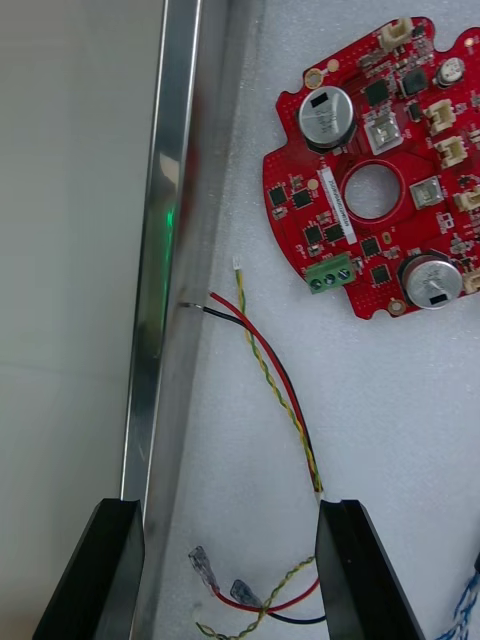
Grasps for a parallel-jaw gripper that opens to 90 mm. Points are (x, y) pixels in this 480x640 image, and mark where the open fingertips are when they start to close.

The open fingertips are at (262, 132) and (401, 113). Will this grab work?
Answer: Yes

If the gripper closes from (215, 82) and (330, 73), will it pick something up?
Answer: No

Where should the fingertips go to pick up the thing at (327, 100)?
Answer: [[276, 153], [385, 85]]

